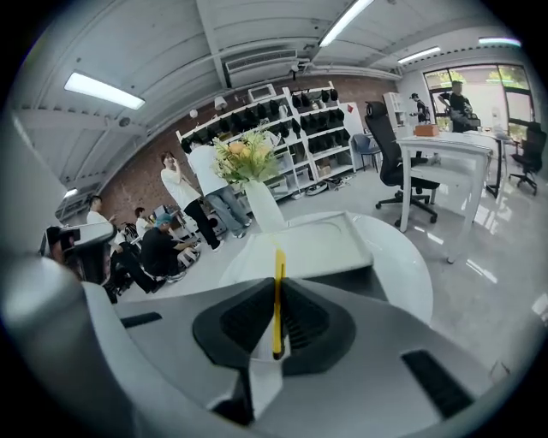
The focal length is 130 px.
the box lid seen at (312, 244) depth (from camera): 0.235 m
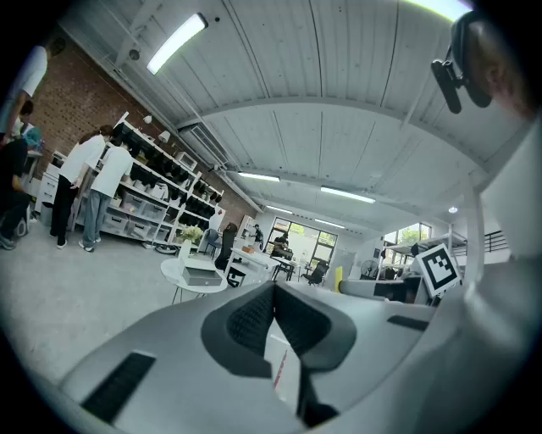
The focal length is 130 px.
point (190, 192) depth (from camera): 2.693 m
